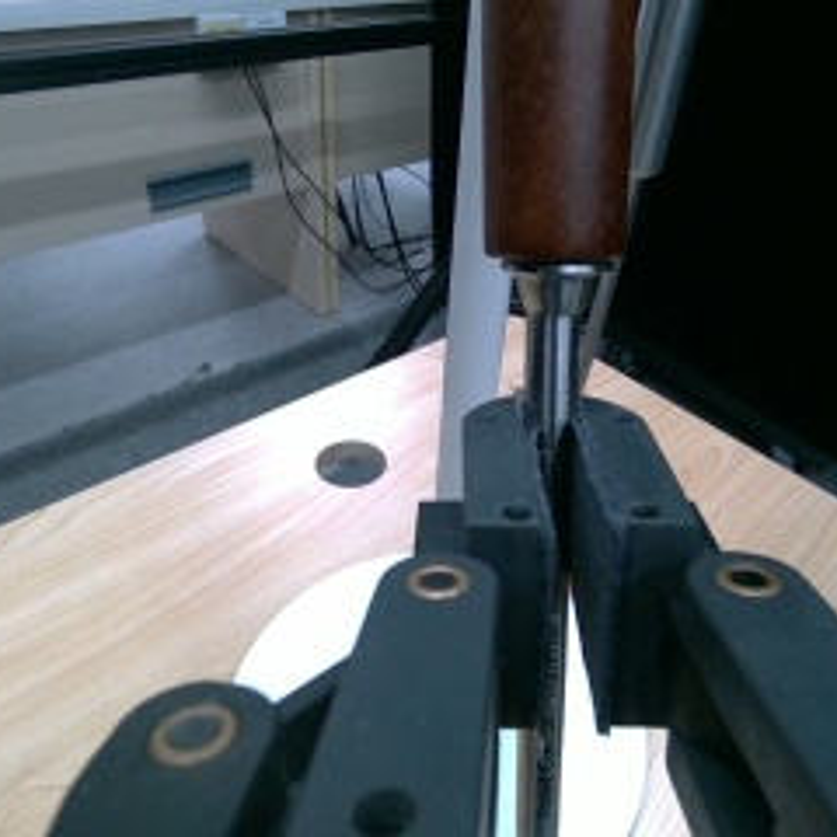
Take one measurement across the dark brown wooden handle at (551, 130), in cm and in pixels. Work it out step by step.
True size ~ 1.8 cm
Edges: (486, 130), (629, 130)
Size in pixels = 629 - 486 = 143 px
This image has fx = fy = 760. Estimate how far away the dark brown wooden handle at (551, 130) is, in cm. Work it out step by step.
Distance from the camera = focal length * true size / size in pixels = 760 * 1.8 / 143 = 9.6 cm
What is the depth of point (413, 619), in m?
0.066
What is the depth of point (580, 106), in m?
0.091
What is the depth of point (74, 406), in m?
1.450
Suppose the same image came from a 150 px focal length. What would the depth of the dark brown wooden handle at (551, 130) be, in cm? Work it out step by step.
Distance from the camera = focal length * true size / size in pixels = 150 * 1.8 / 143 = 1.9 cm
